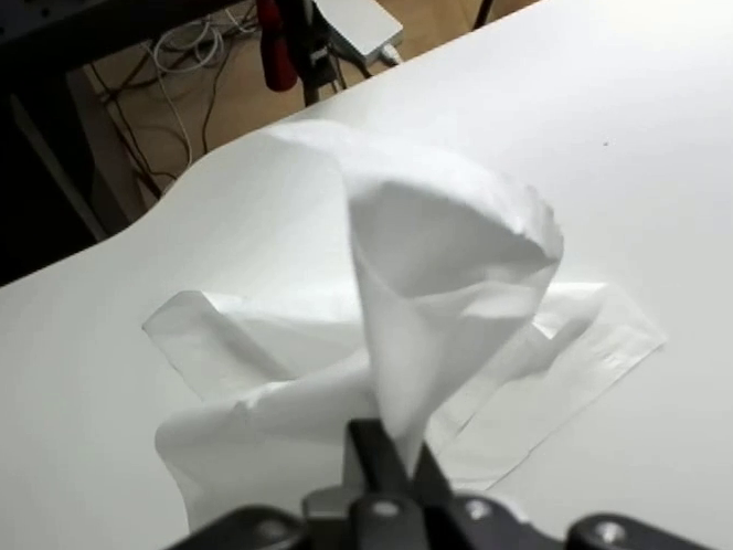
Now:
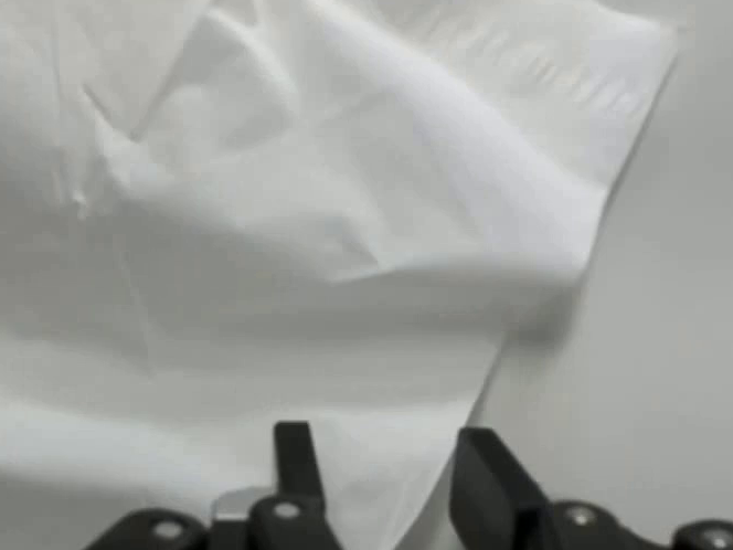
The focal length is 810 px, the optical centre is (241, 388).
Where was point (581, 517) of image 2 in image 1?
on the gripper
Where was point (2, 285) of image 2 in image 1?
hidden
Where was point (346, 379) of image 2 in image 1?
out of view
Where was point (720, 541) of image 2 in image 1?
on the gripper
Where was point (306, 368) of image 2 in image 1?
out of view
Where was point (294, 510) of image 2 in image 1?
on the gripper
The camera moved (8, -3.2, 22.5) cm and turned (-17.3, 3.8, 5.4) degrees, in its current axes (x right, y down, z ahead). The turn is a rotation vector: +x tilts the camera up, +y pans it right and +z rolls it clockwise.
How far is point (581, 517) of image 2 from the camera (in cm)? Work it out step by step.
Match in image 1: it moves with the camera, so can't triangulate
Depth ≈ 12.7 cm
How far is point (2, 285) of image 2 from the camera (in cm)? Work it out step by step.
Match in image 1: hidden, so can't triangulate
Depth ≈ 22.2 cm
